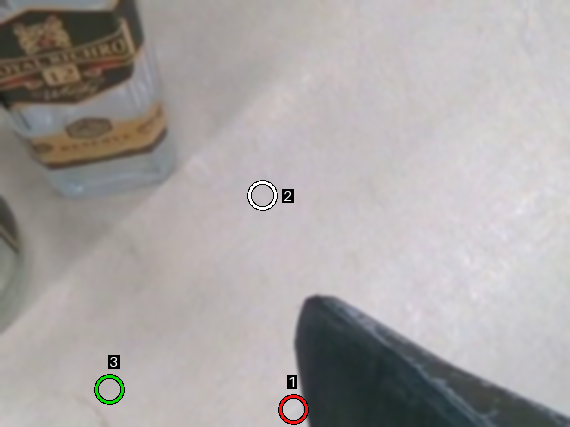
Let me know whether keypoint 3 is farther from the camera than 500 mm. No
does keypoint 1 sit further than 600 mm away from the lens No
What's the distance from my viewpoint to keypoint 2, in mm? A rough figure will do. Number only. 417
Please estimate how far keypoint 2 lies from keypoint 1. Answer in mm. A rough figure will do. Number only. 97
